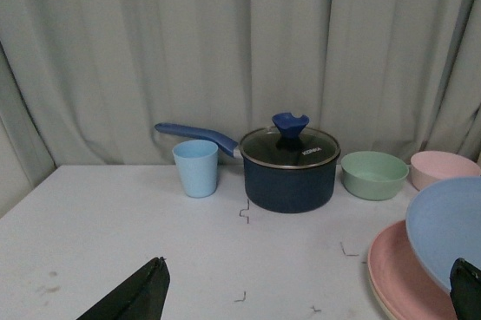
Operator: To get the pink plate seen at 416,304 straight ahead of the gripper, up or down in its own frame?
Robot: Move the gripper down.
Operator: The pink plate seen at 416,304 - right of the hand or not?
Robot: Yep.
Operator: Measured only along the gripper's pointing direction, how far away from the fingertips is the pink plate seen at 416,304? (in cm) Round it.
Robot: 20 cm ahead.
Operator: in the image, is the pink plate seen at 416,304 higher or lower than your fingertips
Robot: In the image, the pink plate seen at 416,304 appears lower than the fingertips.
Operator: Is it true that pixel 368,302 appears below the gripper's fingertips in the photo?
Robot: Yep.
